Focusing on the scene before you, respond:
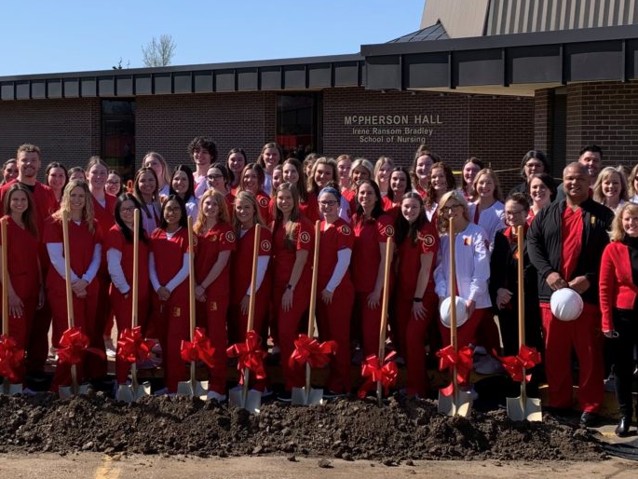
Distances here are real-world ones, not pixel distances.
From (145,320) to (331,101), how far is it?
1543 centimetres

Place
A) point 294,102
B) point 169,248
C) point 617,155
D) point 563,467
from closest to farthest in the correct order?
point 563,467 → point 169,248 → point 617,155 → point 294,102

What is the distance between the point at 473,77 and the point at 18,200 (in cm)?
821

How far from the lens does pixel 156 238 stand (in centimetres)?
765

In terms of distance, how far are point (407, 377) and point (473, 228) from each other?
117 centimetres

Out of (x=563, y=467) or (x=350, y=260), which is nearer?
(x=563, y=467)

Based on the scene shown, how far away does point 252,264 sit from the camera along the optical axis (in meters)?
7.56

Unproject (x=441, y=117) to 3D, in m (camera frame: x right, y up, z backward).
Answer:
(2.42, 2.44, -21.11)

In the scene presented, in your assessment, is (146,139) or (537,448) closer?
(537,448)

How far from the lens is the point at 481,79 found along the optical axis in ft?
46.4

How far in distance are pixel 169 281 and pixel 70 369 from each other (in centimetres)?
93

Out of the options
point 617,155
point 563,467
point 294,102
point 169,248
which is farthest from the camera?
point 294,102

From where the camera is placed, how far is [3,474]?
612cm

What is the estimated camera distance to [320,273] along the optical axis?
301 inches

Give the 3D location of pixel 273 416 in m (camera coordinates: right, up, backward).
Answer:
(-0.31, -1.16, -7.05)

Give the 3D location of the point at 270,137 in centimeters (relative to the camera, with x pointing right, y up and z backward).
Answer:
(-112, 234, -2395)

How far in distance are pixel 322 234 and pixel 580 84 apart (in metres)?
8.70

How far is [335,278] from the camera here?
25.0 feet

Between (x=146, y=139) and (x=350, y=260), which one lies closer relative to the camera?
(x=350, y=260)

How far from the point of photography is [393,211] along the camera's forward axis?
779 centimetres

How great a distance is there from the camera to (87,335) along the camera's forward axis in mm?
7530

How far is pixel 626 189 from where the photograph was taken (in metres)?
8.03

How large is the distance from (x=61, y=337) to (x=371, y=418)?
2.19 m
